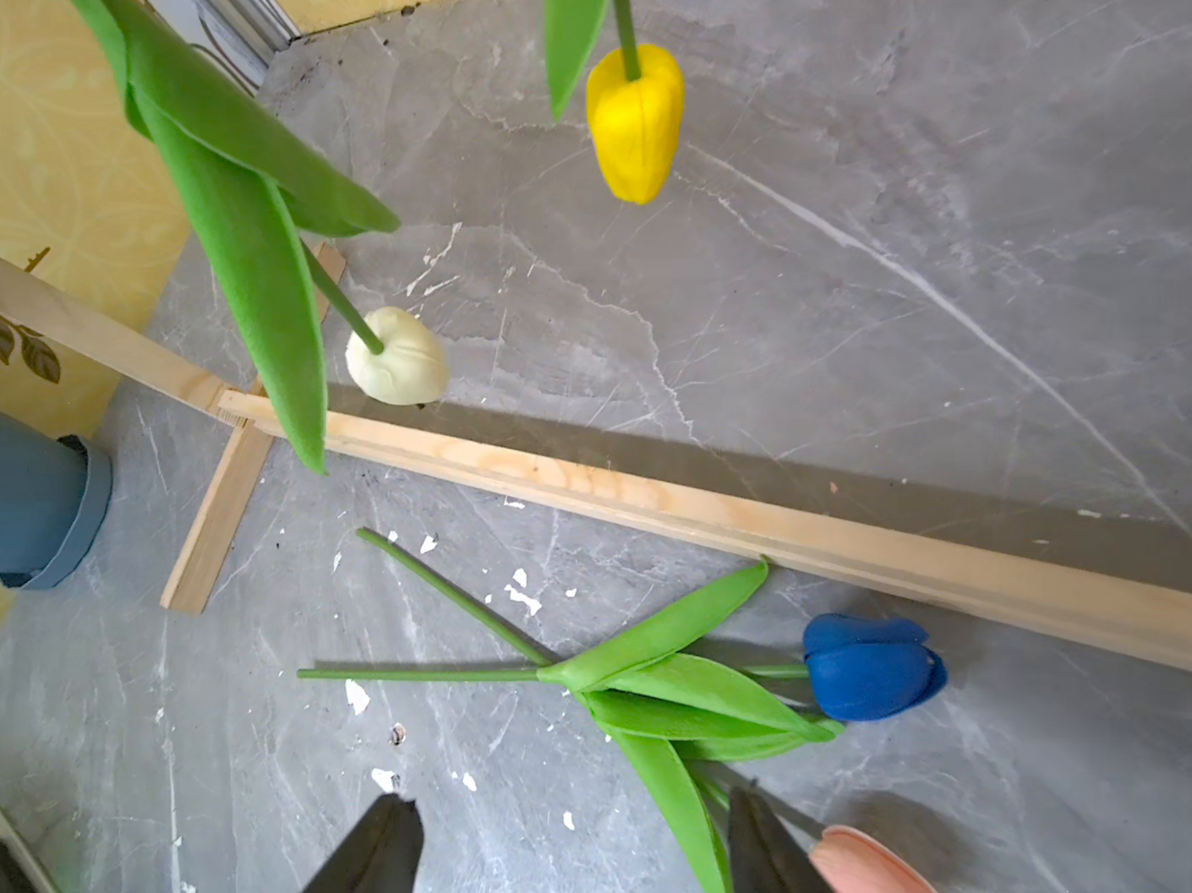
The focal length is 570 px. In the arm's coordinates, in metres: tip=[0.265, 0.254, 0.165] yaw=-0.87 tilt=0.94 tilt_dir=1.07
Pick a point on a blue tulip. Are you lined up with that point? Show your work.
Blue tulip: at (872, 669)
Going straight down, the gripper lands at: (737, 782)
Gap right in the picture ~ 0.054 m
Gap up in the picture ~ 0.034 m
Picture right, in the arm's axes = (cos(yaw), sin(yaw)) = (cos(-0.87), sin(-0.87)) = (0.645, -0.764)
Picture up, in the arm's axes = (-sin(yaw), cos(yaw)) = (0.764, 0.645)
Move = gap right * picture right + gap up * picture up = 0.054 * (0.645, -0.764) + 0.034 * (0.764, 0.645) = (0.061, -0.019) m
Target = tip + move = (0.265, 0.254) + (0.061, -0.019) = (0.326, 0.235) m
Length of the move = sqrt(0.061**2 + (-0.019)**2) = 0.064 m
Lined up (within 0.02 m)? 0.064 >= 0.02, so no
